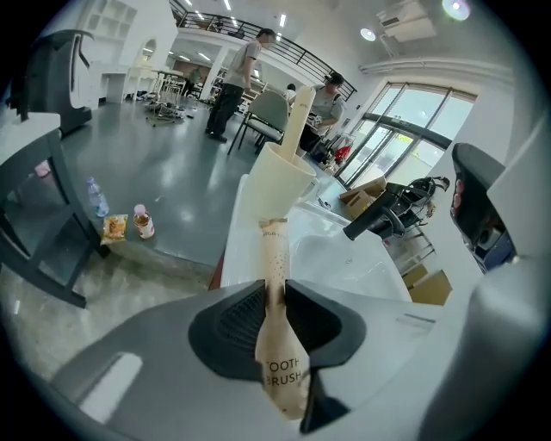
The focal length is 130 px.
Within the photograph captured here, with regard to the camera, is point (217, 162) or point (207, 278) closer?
point (207, 278)

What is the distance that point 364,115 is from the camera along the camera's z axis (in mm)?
3464

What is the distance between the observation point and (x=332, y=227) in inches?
12.29

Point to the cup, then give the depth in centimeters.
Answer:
(280,186), 15.9 centimeters

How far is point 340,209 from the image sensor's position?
2.104 metres

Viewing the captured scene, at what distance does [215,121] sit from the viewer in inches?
55.93

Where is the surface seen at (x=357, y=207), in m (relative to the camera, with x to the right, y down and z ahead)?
(1.553, -0.163, 2.159)

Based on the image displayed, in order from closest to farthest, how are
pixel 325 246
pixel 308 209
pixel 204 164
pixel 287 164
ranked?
pixel 287 164 < pixel 325 246 < pixel 308 209 < pixel 204 164

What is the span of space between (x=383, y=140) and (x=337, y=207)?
295.0cm

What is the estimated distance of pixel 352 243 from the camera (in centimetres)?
32.1

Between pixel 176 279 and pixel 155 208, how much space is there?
0.413 m

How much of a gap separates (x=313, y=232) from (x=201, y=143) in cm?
164.9

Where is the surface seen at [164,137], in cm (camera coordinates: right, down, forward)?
(-119.3, -85.5, 102.6)

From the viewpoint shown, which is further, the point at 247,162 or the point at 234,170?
the point at 247,162

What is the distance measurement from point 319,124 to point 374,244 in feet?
5.746

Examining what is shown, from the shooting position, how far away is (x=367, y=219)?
28.2 cm

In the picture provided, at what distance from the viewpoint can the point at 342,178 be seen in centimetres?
403.9

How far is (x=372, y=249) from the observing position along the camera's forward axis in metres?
0.369
